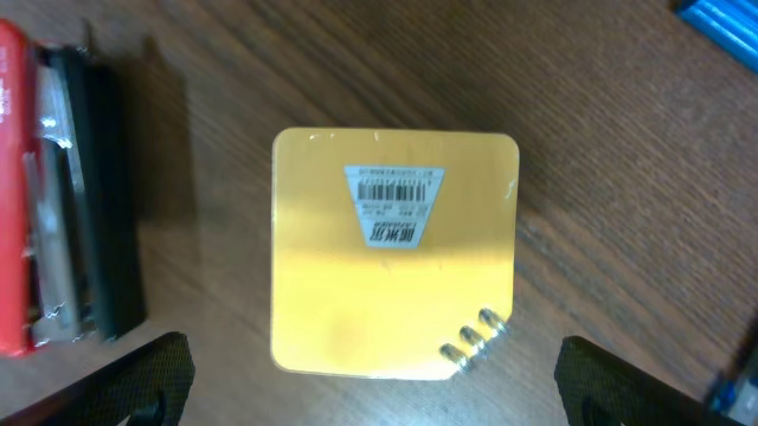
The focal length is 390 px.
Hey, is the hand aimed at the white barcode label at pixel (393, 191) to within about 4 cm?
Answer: yes
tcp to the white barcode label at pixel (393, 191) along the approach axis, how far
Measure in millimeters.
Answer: about 42 mm
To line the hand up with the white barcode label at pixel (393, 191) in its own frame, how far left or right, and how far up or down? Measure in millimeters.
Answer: right by 6 mm, up by 27 mm
